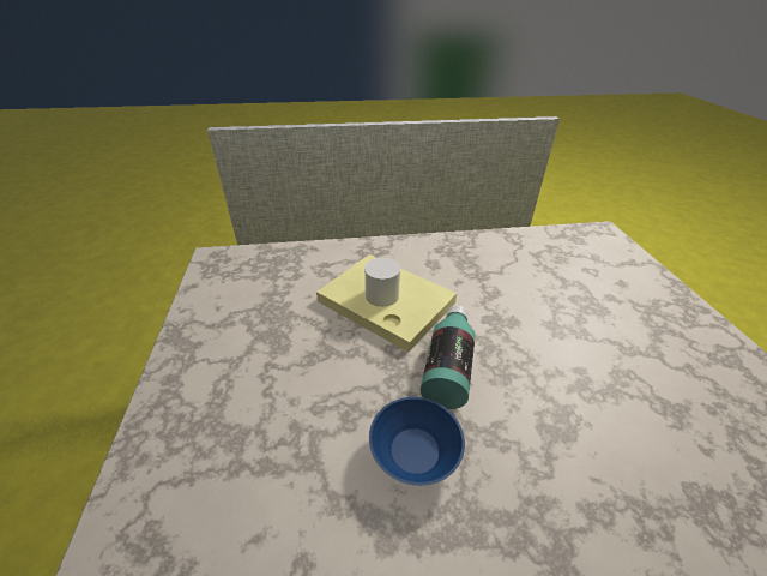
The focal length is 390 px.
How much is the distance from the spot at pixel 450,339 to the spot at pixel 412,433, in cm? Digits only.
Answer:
12
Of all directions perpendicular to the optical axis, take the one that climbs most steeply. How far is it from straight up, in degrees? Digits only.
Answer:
39
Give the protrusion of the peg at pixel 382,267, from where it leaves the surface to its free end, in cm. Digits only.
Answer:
5
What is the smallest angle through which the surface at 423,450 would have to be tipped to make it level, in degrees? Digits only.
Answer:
0
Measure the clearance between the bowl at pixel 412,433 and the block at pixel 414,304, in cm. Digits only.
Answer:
10
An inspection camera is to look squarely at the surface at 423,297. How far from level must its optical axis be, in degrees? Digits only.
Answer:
90
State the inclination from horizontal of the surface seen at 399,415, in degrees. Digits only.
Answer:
49
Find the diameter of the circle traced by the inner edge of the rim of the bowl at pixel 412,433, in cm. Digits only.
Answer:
9
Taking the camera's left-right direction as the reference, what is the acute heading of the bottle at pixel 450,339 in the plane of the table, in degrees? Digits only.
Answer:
75
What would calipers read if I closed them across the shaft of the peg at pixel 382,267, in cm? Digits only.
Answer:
5
